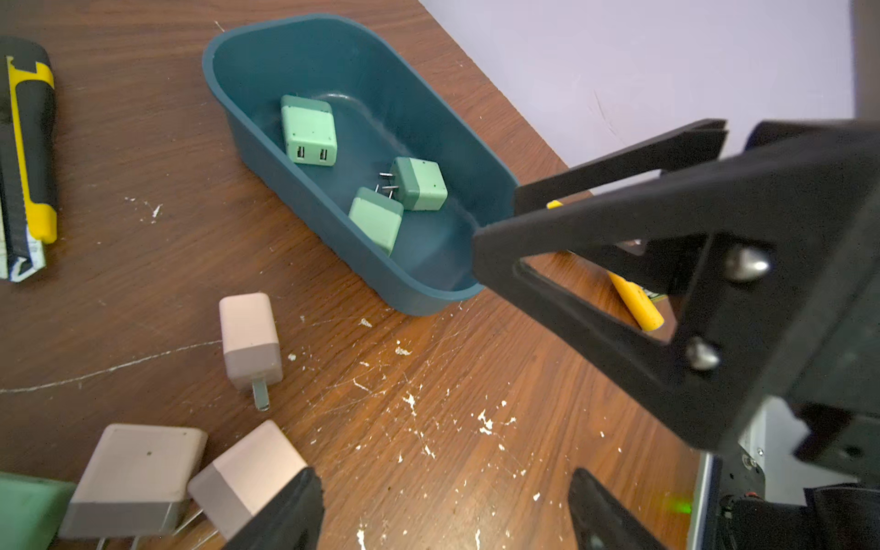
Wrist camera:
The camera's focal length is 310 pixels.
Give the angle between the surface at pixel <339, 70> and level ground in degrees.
84

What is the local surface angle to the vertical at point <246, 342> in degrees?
87

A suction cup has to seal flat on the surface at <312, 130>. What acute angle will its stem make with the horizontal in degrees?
81

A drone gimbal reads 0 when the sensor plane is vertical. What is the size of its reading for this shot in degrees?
52

